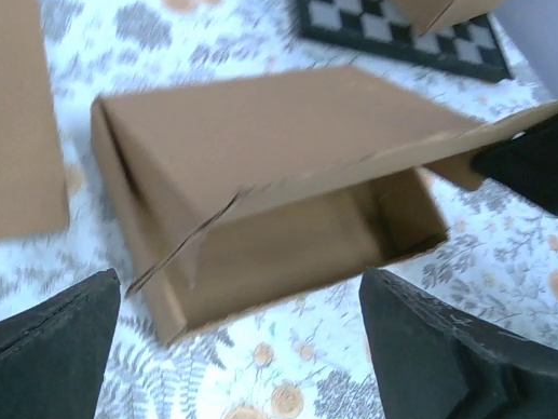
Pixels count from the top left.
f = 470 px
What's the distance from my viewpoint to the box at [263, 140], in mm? I'd say 313 mm.
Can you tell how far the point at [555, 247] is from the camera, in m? I'd say 0.564 m.
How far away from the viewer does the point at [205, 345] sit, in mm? It's about 352 mm away.
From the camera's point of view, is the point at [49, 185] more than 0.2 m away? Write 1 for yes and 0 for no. 1
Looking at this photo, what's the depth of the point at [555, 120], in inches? 12.2 in.
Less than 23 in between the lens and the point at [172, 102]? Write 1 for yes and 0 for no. 1
